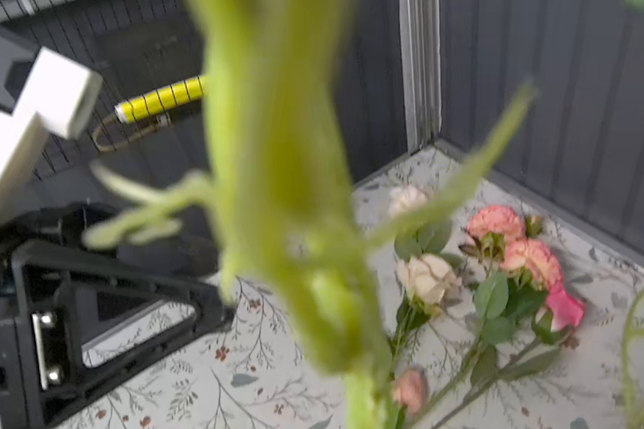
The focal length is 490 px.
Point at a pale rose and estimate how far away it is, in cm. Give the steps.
Location: (529, 254)
Opposite edges: (506, 247), (562, 274)
Size in the image = sqrt((562 - 506)**2 + (274 - 247)**2) = 62 px
Real size ~ 7.0 cm
Distance = focal length * real size / size in the image = 490 * 7.0 / 62 = 55.3 cm
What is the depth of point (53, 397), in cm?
18.2
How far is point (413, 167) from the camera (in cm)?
81.9
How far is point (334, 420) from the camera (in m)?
0.534
